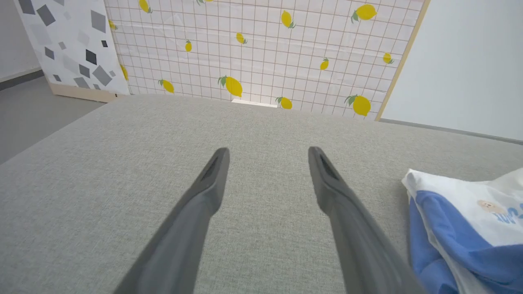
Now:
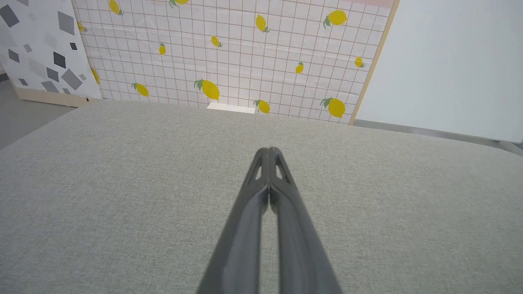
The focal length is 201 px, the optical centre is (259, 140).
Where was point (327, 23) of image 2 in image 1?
[355, 18]
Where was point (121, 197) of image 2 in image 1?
[165, 184]
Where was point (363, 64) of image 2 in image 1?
[391, 60]
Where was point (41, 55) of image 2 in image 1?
[75, 52]
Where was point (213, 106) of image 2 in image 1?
[239, 102]
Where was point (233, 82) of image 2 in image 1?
[256, 79]
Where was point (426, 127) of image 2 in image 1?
[456, 128]
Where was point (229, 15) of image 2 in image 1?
[255, 11]
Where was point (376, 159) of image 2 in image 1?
[417, 156]
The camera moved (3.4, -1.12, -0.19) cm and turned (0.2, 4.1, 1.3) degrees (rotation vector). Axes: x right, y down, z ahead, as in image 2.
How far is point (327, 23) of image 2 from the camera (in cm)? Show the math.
Same point in image 1: (355, 18)
Lens distortion: small
Without the rotation = (355, 18) rotated by (-0.2, -4.1, -1.3) degrees = (335, 21)
Parallax in x = 335 - 327 = 8 px, too small to triangulate
Estimated depth ≈ 75.6 cm
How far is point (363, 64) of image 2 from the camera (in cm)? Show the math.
Same point in image 1: (391, 60)
Lens distortion: small
Without the rotation = (391, 60) rotated by (-0.2, -4.1, -1.3) degrees = (369, 61)
Parallax in x = 369 - 363 = 6 px, too small to triangulate
Estimated depth ≈ 82.0 cm
